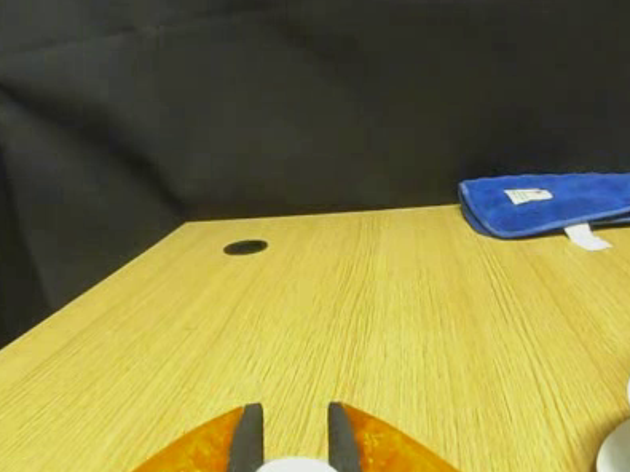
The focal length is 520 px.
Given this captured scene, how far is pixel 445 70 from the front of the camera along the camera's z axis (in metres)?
0.627

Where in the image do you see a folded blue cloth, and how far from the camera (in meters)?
(592,200), 0.567 meters

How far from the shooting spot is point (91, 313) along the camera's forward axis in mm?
457

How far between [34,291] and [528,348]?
28.30 inches

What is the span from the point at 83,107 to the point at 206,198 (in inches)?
9.62

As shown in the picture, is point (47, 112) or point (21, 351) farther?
point (47, 112)

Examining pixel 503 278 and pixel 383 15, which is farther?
pixel 383 15

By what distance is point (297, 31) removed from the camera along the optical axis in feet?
2.059

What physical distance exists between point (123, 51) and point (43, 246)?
367 millimetres

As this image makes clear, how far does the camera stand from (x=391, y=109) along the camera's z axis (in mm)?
663

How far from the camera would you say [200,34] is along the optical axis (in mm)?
638

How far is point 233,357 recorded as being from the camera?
370 millimetres

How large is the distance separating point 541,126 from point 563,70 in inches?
3.68

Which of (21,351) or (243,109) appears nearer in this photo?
(21,351)

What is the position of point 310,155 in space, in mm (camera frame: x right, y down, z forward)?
(-6, -129, 711)

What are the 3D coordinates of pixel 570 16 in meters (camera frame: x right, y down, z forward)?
(0.344, -0.320, 0.556)

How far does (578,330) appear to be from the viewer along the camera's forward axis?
34.9 centimetres

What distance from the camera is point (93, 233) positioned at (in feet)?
2.459
